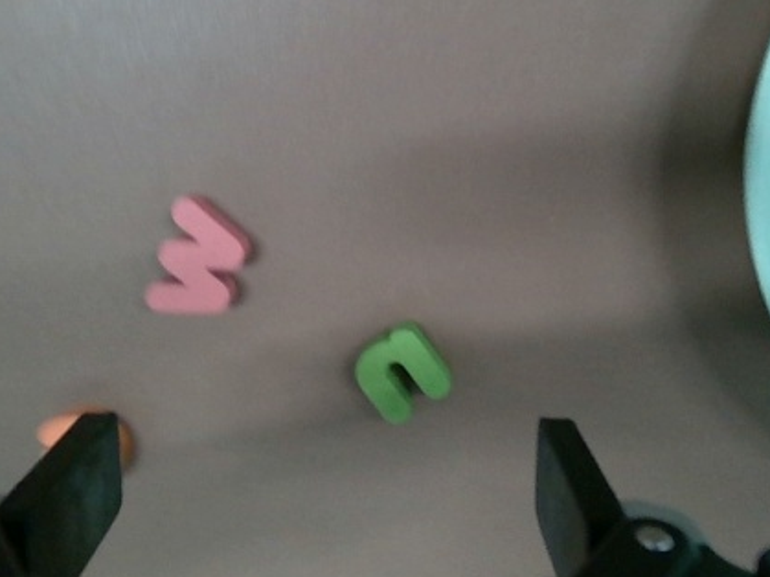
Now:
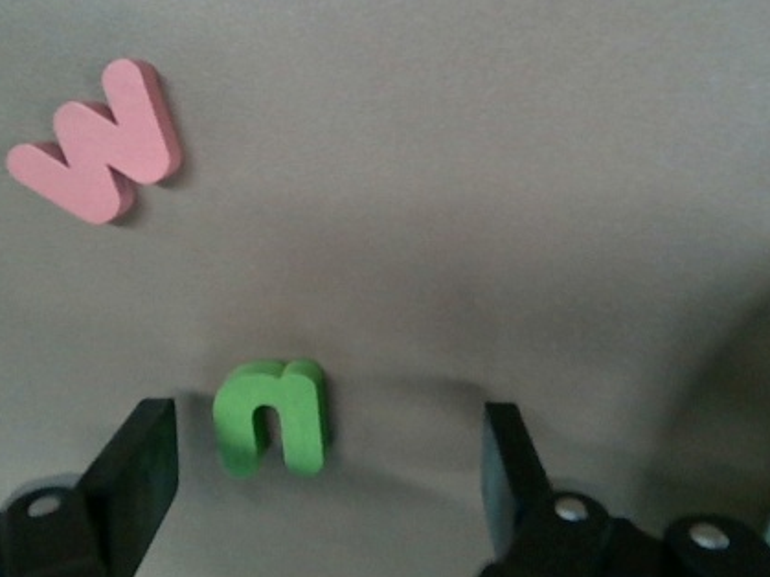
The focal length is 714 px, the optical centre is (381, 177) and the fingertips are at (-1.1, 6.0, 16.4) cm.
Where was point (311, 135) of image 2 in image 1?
[318, 177]
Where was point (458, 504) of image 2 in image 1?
[562, 384]
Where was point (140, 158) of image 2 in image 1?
[224, 255]
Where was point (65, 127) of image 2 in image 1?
[168, 261]
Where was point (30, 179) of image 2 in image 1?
[166, 306]
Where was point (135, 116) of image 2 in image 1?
[205, 230]
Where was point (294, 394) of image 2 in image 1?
[406, 348]
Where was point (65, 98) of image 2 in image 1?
[158, 243]
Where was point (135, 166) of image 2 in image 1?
[223, 261]
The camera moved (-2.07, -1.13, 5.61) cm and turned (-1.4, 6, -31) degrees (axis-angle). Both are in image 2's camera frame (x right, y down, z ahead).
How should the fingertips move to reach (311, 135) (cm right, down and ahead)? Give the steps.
Same point in image 1: (318, 177)
Lens distortion: small
With the camera's turn undone = (318, 177) rotated by (1.4, -6, 31) degrees = (259, 107)
Disparity in x = 259 − 311 = -52 px
Pixels from centre = 259 − 381 = -122 px
Depth = (focal length × move right − pixels from centre × move ahead) ÷ disparity = (714 × (-2.07) − (-122) × 5.61) ÷ (-52) = (-1477.98 − (-684.42)) ÷ (-52) = -793.56 ÷ (-52) = 15.3 cm
Right of the camera = (x − centre x) × depth ÷ focal length = (311 − 381) × 15.3 ÷ 714 = -1.5 cm
Down from the camera = (y − centre y) × depth ÷ focal length = (135 − 177) × 15.3 ÷ 714 = -0.9 cm
Offset = (right, down, depth) − fingertips = (-1.5, -0.9, 15.3) − (-1.1, 6.0, 16.4) = (-0.4, -6.9, -1.1) cm
Between the fingers? no
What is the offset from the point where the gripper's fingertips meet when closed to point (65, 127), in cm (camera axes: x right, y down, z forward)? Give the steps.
Same point in image 1: (168, 261)
Lens distortion: small
With the camera's turn undone = (168, 261) rotated by (1.4, -6, 31) degrees = (78, 101)
Disparity in y = 101 − 127 = -26 px
Pixels from centre = 101 − 177 = -76 px
Depth = (focal length × move down − pixels from centre × move ahead) ÷ disparity = (714 × (-1.13) − (-76) × 5.61) ÷ (-26) = (-806.82 − (-426.36)) ÷ (-26) = -380.46 ÷ (-26) = 14.6 cm
Right of the camera = (x − centre x) × depth ÷ focal length = (65 − 381) × 14.6 ÷ 714 = -6.5 cm
Down from the camera = (y − centre y) × depth ÷ focal length = (127 − 177) × 14.6 ÷ 714 = -1.0 cm
Offset = (right, down, depth) − fingertips = (-6.5, -1.0, 14.6) − (-1.1, 6.0, 16.4) = (-5.4, -7.0, -1.8) cm
Between the fingers? no
